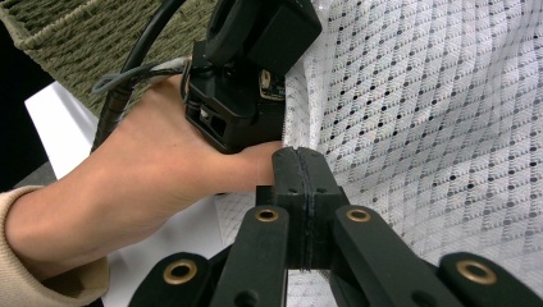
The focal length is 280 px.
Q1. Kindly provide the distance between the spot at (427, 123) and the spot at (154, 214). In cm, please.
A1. 15.4 cm

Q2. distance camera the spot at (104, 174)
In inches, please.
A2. The camera is 5.4 in from the spot at (104, 174).

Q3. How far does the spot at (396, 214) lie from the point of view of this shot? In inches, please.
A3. Maybe 6.6 in.

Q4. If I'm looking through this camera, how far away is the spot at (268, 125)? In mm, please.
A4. I'd say 128 mm.

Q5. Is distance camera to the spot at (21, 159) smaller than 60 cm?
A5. no

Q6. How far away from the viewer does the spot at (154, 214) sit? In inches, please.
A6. The camera is 5.6 in from the spot at (154, 214).

